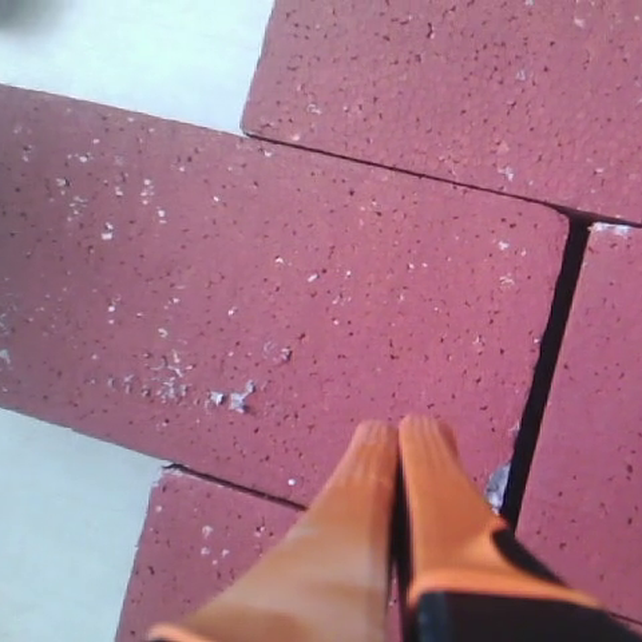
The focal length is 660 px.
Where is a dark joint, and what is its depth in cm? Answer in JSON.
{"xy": [546, 355], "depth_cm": 21.7}
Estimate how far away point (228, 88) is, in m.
0.29
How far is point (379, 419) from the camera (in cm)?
22.5
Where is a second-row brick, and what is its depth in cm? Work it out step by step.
Location: (286, 281)
Edge pixels: (202, 470), (275, 149)
Size in pixels = sqrt((275 - 202)^2 + (470 - 149)^2) = 329 px
Actual size: about 11.7 cm
Depth = focal length * actual size / size in pixels = 660 * 11.7 / 329 = 23.5 cm
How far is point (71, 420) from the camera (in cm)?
24.5
